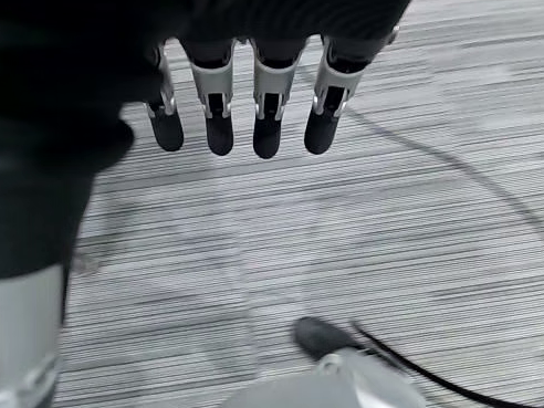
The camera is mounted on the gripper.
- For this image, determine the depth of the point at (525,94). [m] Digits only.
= 0.698
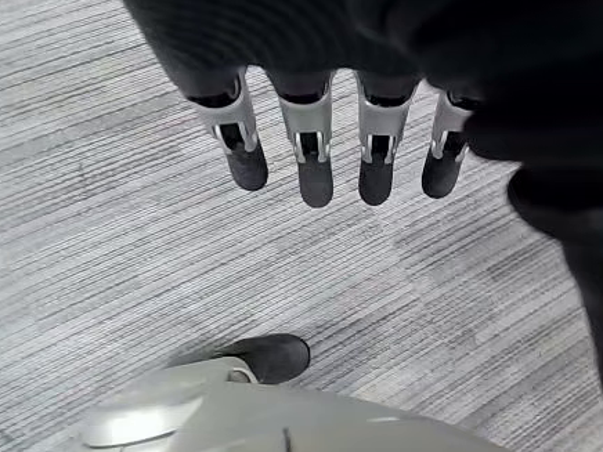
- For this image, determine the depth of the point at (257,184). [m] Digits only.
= 0.186
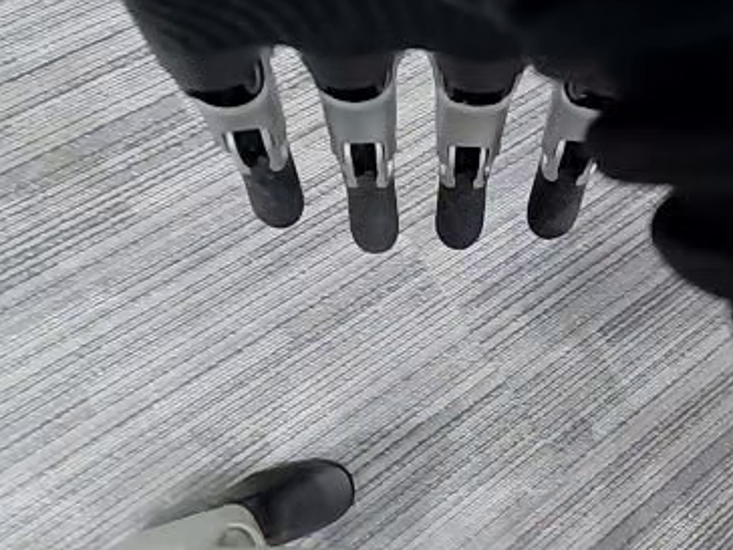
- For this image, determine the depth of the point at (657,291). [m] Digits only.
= 0.617
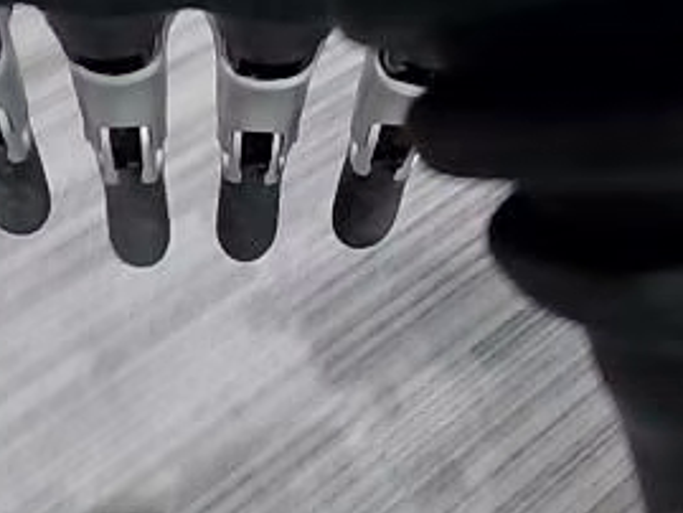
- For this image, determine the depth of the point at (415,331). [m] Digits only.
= 0.629
